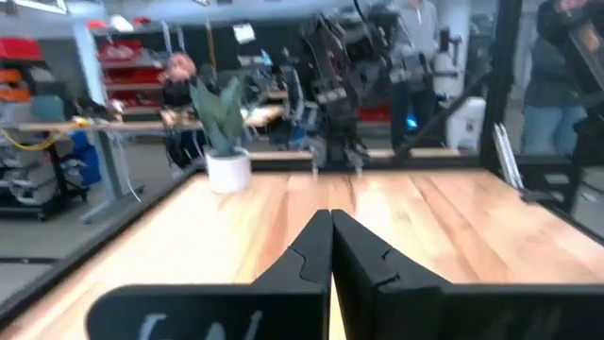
Q1. Compared with the spot at pixel (284, 193), is the spot at pixel (82, 74) closer to the camera? Reply YES or NO.
A1. NO

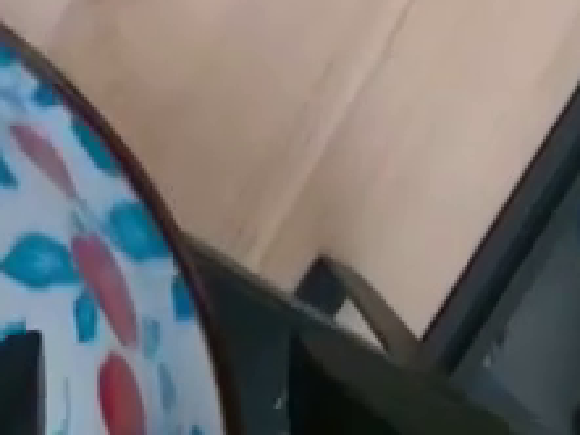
Q2. Compared with the spot at pixel (192, 184), is the spot at pixel (578, 305) closer to the camera? Reply YES or NO.
A2. NO

